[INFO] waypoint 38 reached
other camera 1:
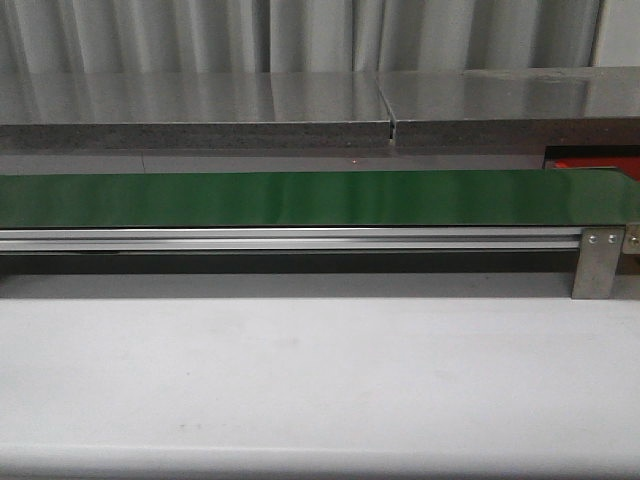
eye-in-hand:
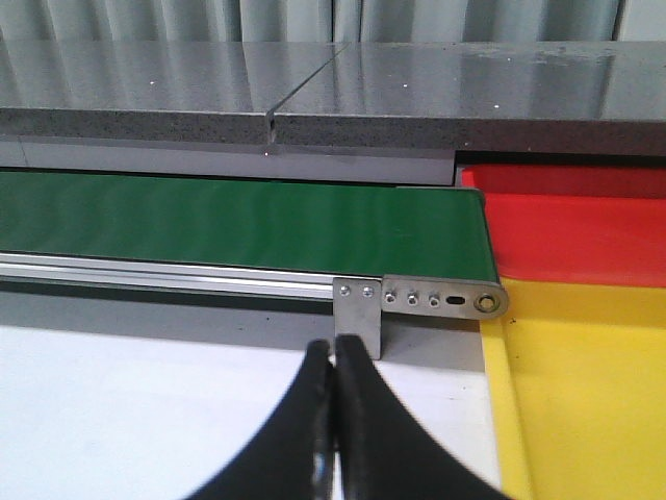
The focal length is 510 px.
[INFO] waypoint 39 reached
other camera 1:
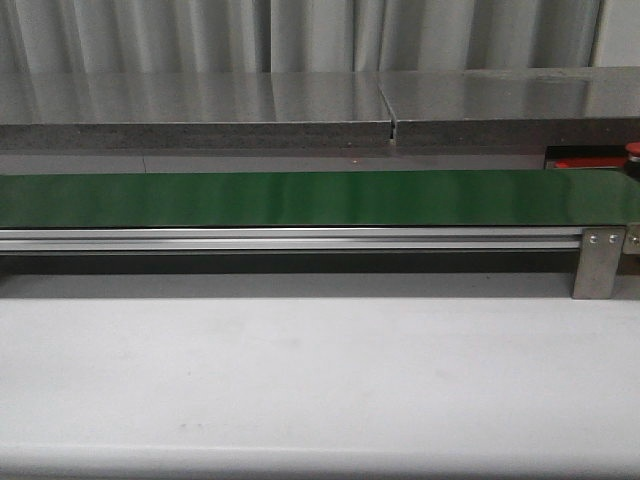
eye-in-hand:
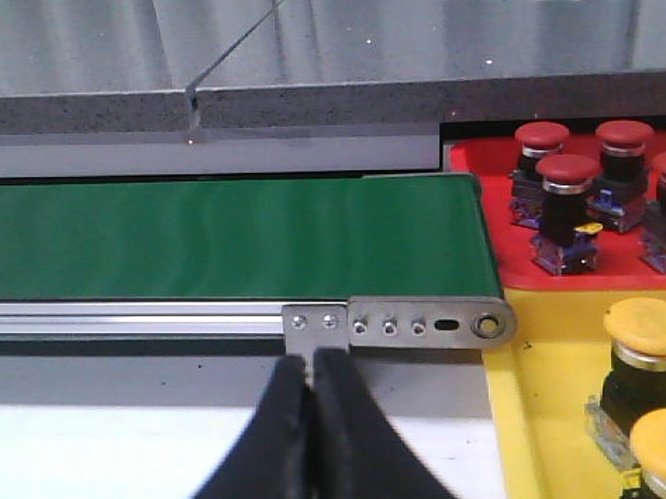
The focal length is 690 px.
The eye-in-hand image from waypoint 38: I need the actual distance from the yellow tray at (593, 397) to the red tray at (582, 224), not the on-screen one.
approx 261 mm

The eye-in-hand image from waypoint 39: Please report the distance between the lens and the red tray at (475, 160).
It's 625 mm away.

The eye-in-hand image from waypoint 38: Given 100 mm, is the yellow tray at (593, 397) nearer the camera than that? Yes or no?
No

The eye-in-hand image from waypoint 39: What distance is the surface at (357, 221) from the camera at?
Roughly 420 mm.

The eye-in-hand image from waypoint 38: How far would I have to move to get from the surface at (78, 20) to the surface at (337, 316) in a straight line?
1339 mm or so.

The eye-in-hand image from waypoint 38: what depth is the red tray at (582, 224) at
Looks like 543 mm.

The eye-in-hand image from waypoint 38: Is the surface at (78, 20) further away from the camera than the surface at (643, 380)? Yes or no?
Yes

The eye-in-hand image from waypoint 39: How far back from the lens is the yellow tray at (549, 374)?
That's 393 mm.

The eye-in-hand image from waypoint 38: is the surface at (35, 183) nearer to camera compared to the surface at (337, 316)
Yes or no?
No

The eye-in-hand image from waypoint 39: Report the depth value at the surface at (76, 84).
It's about 643 mm away.

